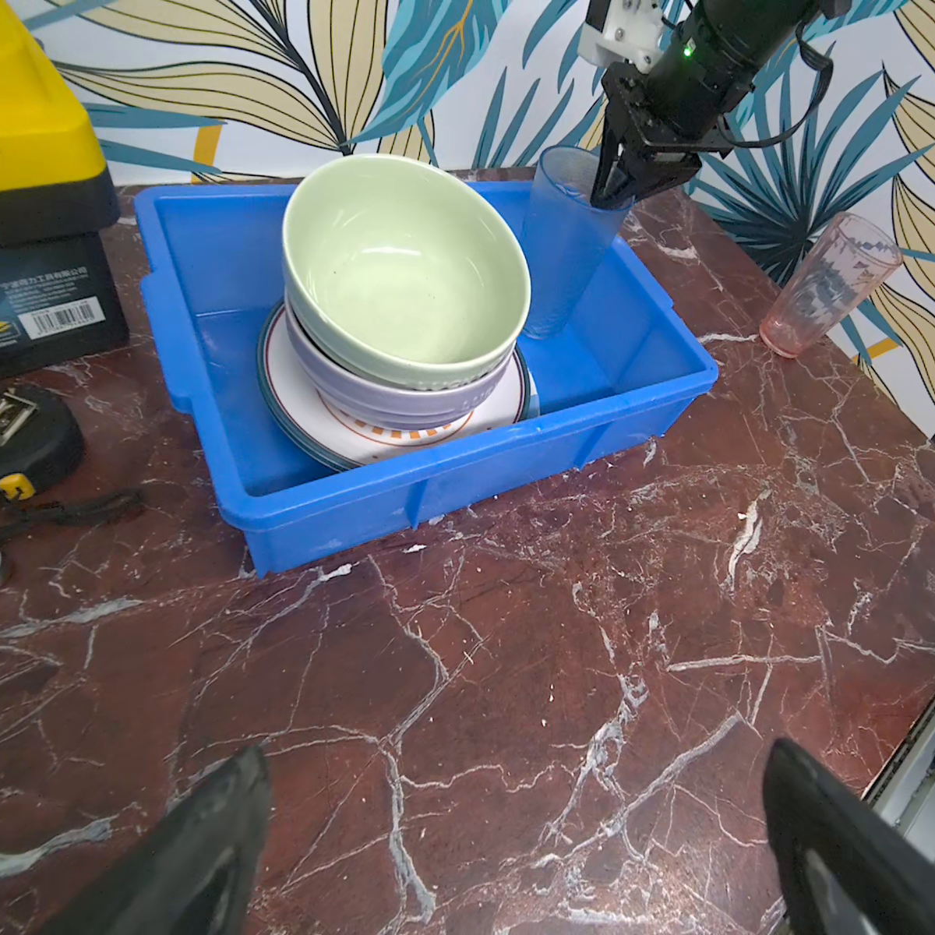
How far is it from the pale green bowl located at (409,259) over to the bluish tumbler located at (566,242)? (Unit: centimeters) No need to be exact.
around 14 centimeters

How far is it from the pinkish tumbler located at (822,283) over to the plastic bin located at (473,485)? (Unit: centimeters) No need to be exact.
around 46 centimeters

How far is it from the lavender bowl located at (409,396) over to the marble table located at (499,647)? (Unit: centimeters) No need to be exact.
around 17 centimeters

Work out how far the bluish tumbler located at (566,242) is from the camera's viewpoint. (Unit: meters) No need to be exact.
around 0.44 meters

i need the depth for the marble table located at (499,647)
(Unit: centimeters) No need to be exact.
around 35 centimeters

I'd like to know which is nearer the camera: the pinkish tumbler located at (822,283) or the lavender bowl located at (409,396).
the lavender bowl

